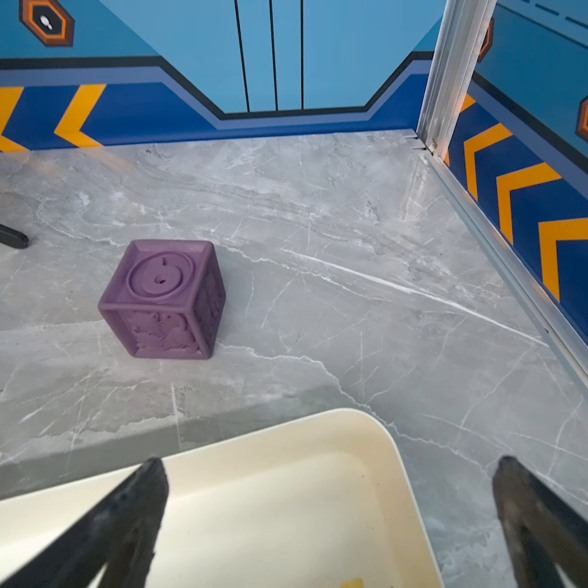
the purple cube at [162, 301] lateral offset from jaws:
10.2 centimeters left
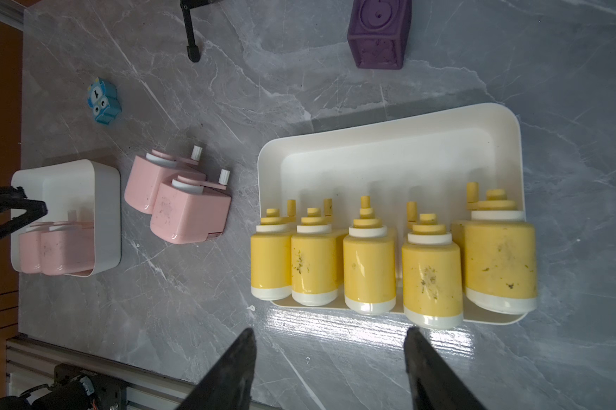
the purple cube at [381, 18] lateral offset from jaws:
4.8 centimeters right
